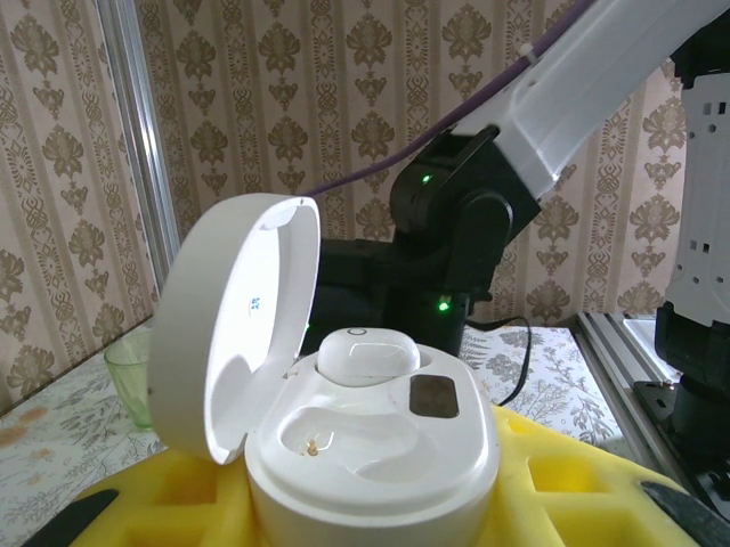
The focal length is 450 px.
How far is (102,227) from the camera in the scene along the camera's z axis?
69.9cm

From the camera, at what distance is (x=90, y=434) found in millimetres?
488

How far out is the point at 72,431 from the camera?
49.6 cm

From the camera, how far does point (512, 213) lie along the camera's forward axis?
25.3 centimetres

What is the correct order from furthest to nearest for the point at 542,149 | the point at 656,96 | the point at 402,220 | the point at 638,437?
the point at 656,96 → the point at 638,437 → the point at 402,220 → the point at 542,149

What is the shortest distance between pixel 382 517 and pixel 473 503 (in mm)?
14

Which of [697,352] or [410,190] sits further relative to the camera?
[697,352]

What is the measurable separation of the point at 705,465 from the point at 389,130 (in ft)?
1.844

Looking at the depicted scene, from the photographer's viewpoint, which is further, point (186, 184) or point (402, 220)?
point (186, 184)

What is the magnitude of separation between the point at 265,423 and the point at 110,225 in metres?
0.759

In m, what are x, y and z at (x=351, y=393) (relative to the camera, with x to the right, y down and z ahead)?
(-0.003, 0.023, 0.086)

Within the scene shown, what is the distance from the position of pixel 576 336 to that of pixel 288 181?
0.523 meters

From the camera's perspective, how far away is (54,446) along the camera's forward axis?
474 mm

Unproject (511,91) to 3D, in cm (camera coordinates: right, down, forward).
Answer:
(8.3, -10.6, 25.7)

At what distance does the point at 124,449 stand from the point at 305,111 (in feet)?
1.736

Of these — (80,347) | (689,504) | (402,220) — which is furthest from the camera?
(80,347)

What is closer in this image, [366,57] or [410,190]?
[410,190]

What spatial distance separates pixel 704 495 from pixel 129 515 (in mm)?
461

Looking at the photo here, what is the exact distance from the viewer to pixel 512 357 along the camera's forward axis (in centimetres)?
60.7

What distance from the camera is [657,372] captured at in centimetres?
55.1

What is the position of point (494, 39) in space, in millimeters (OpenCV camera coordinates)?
(178, -333, 624)

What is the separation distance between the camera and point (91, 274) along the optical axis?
2.232 ft

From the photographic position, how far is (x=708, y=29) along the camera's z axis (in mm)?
299
